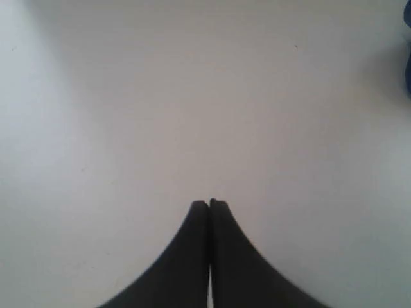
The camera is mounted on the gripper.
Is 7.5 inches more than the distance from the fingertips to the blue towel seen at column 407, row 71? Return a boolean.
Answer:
False
